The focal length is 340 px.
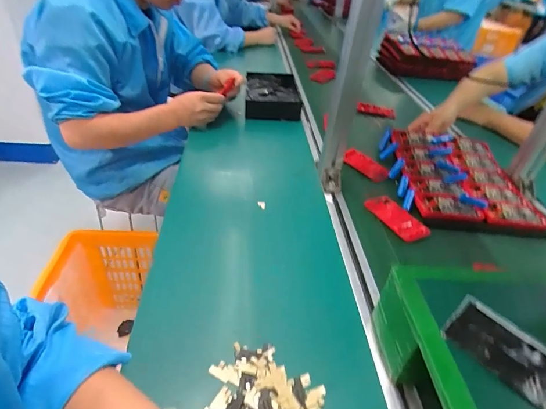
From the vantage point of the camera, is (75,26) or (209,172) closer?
(75,26)

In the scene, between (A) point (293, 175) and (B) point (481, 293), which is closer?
(B) point (481, 293)

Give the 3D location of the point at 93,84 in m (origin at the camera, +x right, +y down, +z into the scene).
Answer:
(-0.400, -0.267, 0.764)

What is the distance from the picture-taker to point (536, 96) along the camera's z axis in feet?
3.321

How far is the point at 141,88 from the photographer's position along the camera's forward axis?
960mm

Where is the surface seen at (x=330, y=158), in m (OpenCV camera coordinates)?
(0.117, -0.093, 0.697)

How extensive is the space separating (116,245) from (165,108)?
0.471 metres

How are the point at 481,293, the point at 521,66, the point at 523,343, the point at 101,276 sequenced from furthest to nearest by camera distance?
the point at 101,276 > the point at 521,66 > the point at 481,293 > the point at 523,343

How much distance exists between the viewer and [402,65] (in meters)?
1.426

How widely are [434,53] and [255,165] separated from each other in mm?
839

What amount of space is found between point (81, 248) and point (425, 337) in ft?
3.353

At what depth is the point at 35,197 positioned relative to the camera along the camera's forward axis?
1921 millimetres

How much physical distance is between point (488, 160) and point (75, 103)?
0.955m

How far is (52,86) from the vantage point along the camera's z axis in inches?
29.18

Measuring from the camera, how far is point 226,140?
1.036 metres

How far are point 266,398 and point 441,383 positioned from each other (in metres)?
0.181

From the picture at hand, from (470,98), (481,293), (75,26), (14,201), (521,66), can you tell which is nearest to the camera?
(481,293)

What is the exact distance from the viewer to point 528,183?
754mm

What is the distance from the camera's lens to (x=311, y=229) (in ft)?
3.520

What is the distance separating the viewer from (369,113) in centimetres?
107.0

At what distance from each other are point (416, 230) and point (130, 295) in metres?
0.972

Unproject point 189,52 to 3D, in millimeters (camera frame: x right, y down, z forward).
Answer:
(-271, -495, 1119)

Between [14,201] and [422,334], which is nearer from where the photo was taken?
[422,334]
